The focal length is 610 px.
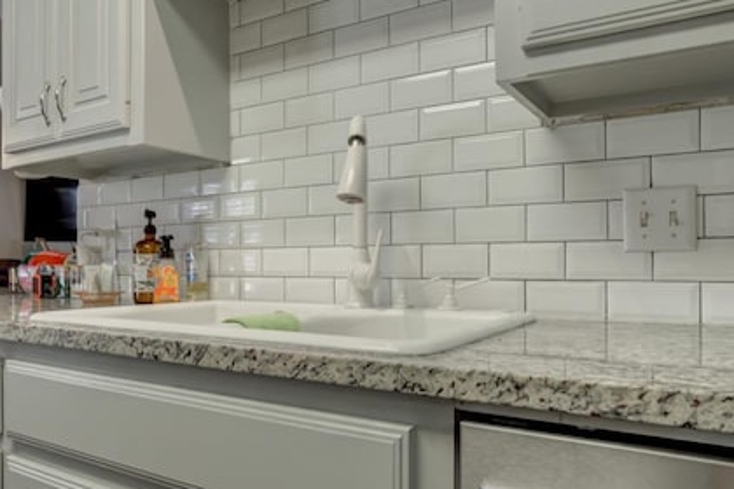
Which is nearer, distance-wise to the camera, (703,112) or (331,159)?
(703,112)

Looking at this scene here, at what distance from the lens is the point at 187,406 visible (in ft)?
2.76

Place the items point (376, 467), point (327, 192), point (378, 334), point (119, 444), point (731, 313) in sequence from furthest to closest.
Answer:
point (327, 192) > point (378, 334) > point (731, 313) > point (119, 444) > point (376, 467)

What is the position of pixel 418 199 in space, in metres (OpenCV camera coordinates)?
(0.11, -0.10, 1.39)

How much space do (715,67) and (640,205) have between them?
0.26 m

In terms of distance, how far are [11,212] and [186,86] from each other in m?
6.17

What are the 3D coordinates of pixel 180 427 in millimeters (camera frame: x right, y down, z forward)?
(-267, 261, 848)

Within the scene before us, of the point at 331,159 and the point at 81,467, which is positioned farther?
the point at 331,159

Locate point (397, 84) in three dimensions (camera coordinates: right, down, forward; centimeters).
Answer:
(7, -37, 143)

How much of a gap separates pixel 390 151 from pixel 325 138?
0.63 ft

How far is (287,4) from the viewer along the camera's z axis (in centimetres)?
161

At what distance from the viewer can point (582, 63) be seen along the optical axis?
937 millimetres

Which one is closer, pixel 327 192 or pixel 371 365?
pixel 371 365

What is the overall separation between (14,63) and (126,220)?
550mm

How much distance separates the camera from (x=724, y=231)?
1.11 meters

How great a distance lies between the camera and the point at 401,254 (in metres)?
1.41

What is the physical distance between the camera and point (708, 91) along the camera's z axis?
111 cm

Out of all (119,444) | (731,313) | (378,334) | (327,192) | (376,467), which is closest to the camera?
(376,467)

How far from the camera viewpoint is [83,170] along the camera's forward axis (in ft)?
6.33

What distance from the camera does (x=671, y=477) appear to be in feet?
1.80

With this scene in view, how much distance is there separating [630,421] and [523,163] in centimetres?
78

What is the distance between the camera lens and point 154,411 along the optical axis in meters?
0.88

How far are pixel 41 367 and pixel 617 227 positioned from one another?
109 centimetres
